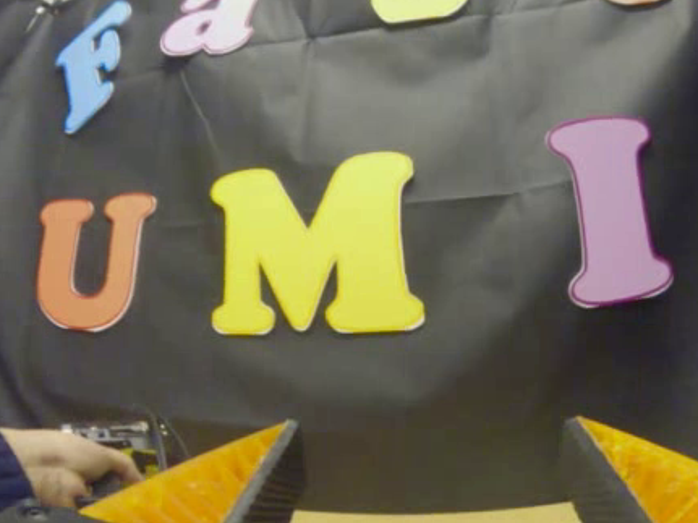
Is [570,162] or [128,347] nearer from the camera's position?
[570,162]

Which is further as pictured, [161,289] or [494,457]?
[161,289]

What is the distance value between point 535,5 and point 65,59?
1.293m

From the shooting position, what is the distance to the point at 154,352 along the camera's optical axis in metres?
0.917

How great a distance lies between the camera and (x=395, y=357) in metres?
0.772

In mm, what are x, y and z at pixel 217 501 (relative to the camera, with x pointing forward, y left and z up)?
(110, 34, -66)

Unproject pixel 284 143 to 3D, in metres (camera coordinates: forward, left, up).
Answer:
(0.919, 0.122, 0.240)

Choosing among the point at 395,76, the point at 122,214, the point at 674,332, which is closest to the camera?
the point at 674,332

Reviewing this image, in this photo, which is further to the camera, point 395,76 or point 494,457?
point 395,76

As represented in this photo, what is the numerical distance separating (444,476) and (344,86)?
78.4 cm

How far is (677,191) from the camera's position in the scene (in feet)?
2.122

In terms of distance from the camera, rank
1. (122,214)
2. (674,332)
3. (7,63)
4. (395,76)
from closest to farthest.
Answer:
1. (674,332)
2. (395,76)
3. (122,214)
4. (7,63)

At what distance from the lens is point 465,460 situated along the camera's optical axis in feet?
2.375

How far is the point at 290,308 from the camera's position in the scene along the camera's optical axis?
0.855 m

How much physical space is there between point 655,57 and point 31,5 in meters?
1.889

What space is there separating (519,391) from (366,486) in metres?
0.300

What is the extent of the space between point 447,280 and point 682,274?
35.2 centimetres

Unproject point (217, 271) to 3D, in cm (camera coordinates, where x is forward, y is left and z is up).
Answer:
(92.2, 23.9, -2.4)

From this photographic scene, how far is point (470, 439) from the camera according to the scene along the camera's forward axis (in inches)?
28.43

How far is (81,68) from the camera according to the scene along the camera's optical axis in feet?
3.991

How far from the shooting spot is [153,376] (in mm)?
901

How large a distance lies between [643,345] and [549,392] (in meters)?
0.156

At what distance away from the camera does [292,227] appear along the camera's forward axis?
87.9cm
